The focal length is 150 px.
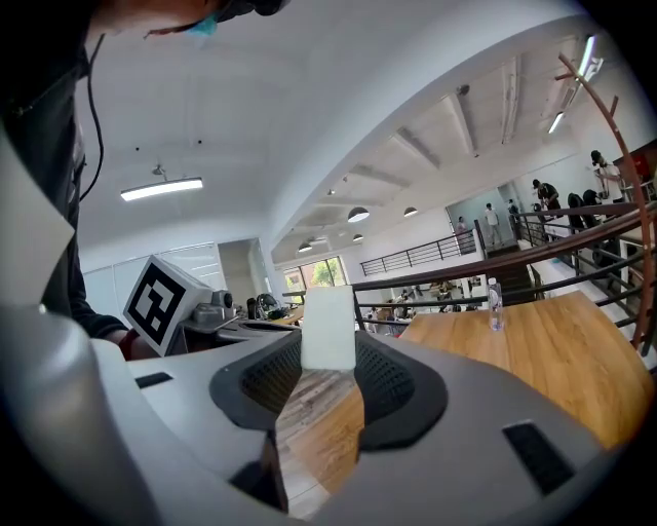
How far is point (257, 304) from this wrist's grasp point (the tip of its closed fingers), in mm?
2400

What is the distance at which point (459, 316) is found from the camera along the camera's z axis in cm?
66.6

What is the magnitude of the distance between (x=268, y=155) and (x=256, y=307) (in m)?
2.682

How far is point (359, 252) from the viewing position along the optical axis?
7503 millimetres

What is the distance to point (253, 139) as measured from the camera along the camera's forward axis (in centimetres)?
199.8

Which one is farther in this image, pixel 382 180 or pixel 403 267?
pixel 403 267

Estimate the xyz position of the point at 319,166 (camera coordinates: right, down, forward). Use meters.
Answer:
(-0.114, -0.950, 1.477)

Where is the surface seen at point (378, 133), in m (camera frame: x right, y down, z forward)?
(0.359, -0.943, 0.955)

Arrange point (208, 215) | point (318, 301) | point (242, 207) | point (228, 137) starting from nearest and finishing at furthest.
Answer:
1. point (318, 301)
2. point (228, 137)
3. point (208, 215)
4. point (242, 207)

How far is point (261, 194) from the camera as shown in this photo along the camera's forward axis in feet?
10.322

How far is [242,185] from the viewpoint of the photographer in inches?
113.42

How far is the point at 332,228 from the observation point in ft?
21.716

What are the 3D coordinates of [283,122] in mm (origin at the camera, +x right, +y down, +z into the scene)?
(-710, -2054, 1855)

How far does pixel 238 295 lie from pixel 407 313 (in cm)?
568.5

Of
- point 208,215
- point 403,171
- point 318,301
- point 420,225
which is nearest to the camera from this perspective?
point 318,301

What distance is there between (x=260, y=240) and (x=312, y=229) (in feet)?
10.890

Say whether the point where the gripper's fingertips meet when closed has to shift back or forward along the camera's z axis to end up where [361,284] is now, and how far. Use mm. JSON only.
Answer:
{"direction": "forward", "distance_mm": 1349}

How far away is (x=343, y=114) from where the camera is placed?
109.4 centimetres

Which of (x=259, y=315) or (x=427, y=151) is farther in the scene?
(x=427, y=151)

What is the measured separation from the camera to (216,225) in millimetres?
2574

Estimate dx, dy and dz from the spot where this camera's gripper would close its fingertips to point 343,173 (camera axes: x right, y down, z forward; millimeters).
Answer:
(132, -892, 1307)

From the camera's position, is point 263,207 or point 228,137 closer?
point 228,137

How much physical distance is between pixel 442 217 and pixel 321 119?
542.0cm

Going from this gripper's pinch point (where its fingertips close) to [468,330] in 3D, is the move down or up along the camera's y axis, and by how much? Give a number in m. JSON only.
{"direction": "down", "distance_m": 0.280}

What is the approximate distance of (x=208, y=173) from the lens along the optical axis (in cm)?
219.6

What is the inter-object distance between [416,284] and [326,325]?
3.694 feet

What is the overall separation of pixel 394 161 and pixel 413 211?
1.805 m
